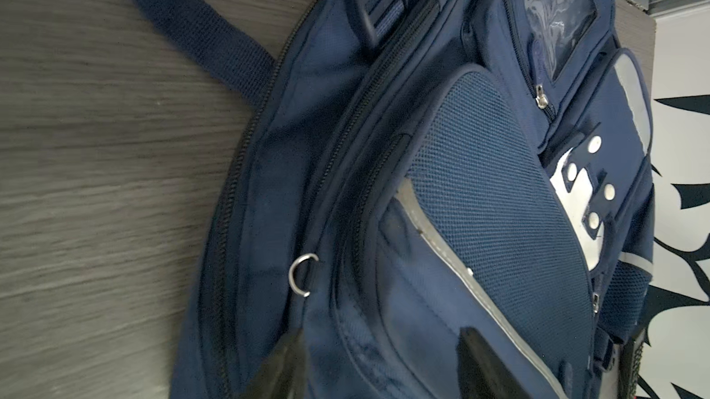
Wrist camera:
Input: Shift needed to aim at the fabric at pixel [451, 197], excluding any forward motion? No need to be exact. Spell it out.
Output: Thirty-seven millimetres to the right and fourteen millimetres up.
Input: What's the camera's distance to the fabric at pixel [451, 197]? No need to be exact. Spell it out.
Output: One hundred forty-seven millimetres.
